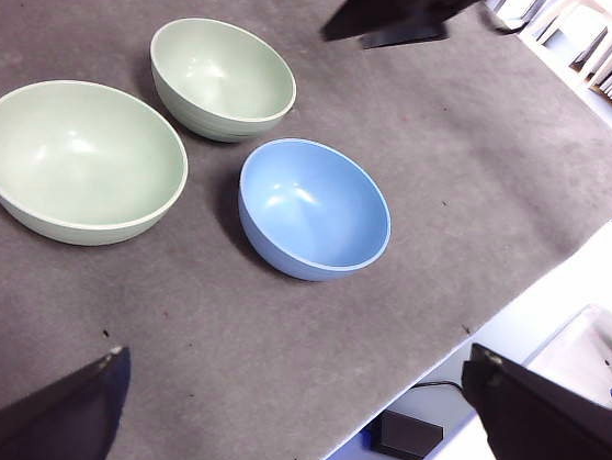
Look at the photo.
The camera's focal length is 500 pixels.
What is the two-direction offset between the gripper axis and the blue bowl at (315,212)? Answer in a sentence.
The in-plane displacement from the gripper axis to the blue bowl at (315,212) amounts to 2 cm to the right and 5 cm down.
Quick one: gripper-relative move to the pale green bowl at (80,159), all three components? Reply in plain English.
18 cm to the left, 1 cm up and 29 cm forward, relative to the hand.
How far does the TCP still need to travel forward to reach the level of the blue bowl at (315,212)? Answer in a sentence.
The blue bowl at (315,212) is 35 cm ahead.
